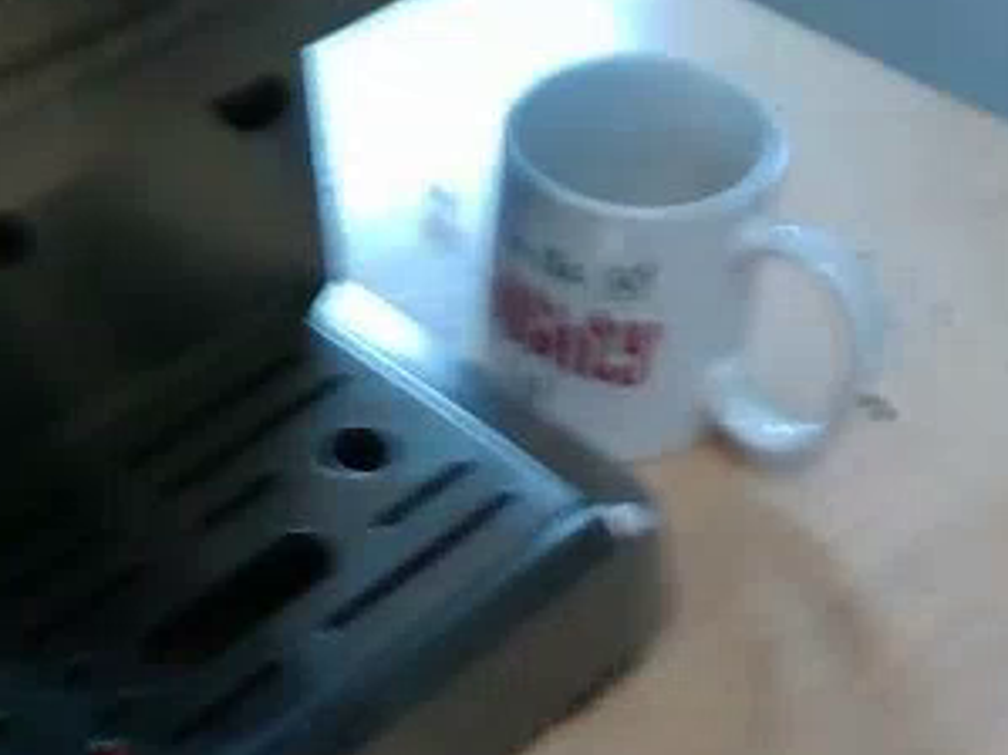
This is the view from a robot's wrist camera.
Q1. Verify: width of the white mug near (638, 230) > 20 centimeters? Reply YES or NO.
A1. NO

